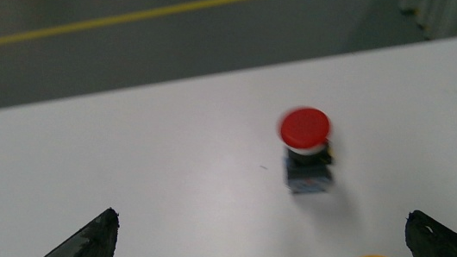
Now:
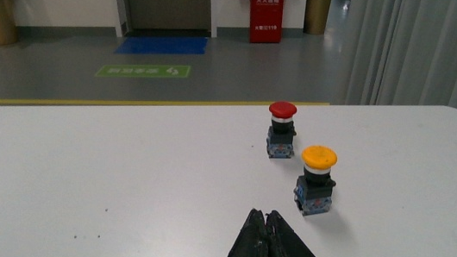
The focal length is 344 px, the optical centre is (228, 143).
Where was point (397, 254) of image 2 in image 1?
out of view
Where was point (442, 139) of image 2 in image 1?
out of view
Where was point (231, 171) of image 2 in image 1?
[234, 228]
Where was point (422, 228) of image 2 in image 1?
out of view
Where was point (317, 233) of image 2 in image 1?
out of view
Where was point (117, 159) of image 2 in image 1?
hidden
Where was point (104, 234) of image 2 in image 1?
out of view
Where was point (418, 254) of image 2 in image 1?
out of view
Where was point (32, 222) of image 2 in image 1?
out of view
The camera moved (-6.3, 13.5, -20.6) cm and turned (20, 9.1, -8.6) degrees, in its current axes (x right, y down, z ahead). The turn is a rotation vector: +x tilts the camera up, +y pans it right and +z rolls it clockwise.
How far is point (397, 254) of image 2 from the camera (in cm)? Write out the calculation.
In image 1: out of view, so can't triangulate
Estimated depth ≈ 35.2 cm
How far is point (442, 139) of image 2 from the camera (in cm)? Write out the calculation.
In image 1: out of view, so can't triangulate
Estimated depth ≈ 55.0 cm
